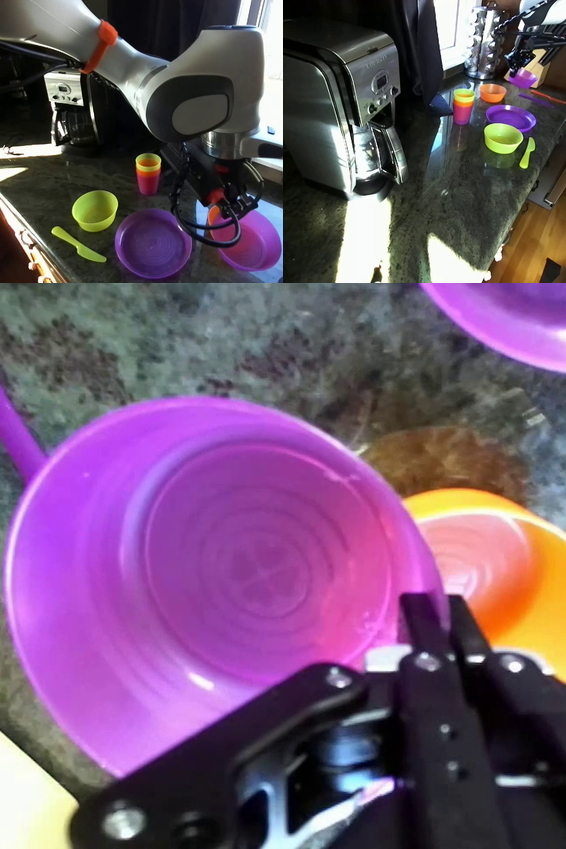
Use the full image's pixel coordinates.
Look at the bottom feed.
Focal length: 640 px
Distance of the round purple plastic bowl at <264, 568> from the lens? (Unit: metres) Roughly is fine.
Roughly 0.20 m.
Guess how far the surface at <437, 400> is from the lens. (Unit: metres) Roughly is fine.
Roughly 0.26 m.
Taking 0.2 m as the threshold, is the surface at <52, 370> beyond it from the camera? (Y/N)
Y.
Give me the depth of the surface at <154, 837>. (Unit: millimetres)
Roughly 83 mm.
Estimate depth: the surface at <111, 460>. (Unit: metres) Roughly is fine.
Roughly 0.18 m.
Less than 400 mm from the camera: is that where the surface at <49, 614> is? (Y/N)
Y.
